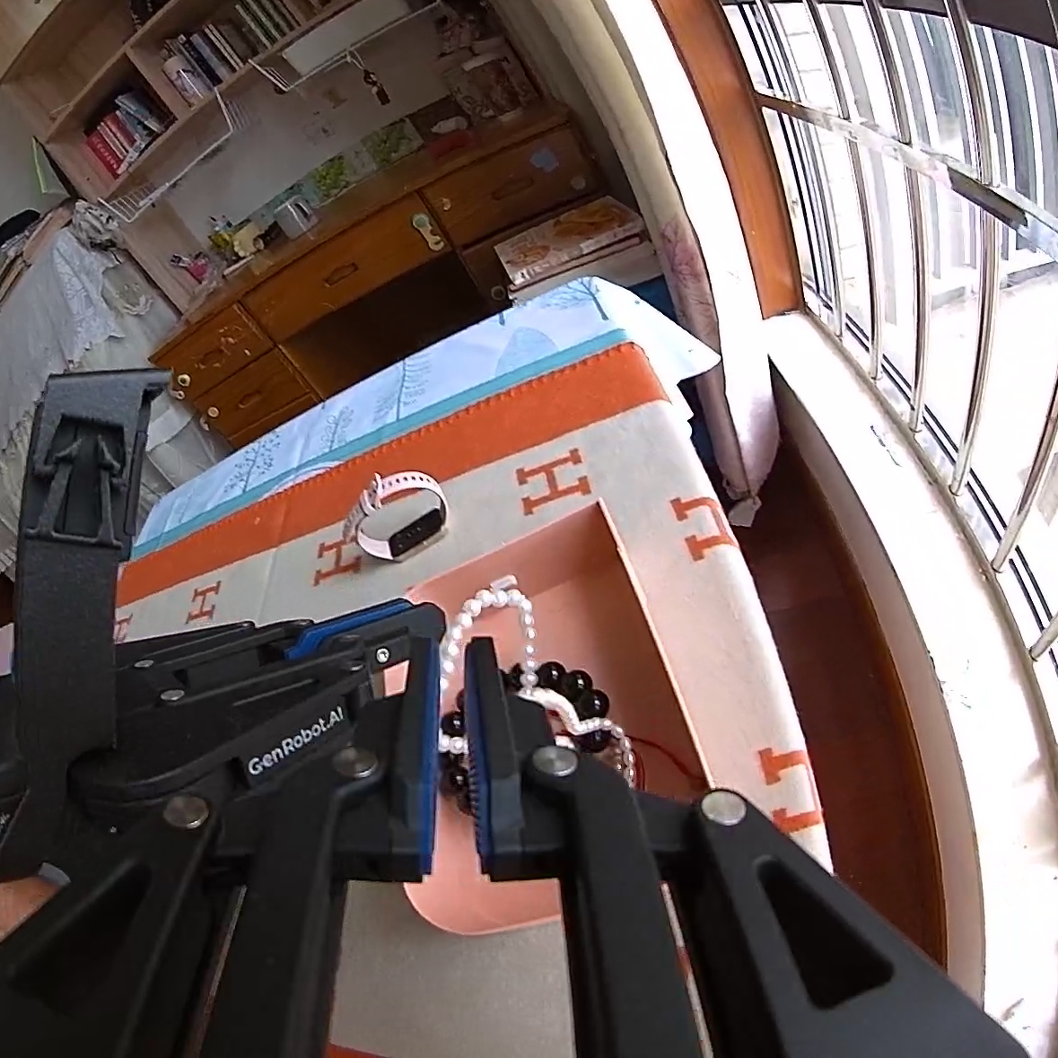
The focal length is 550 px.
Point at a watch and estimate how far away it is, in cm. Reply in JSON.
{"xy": [428, 525], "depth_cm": 37.7}
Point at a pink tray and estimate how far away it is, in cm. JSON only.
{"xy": [572, 570], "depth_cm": 28.9}
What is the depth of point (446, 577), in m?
0.28
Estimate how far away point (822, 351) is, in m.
0.72
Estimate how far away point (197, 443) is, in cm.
149.0
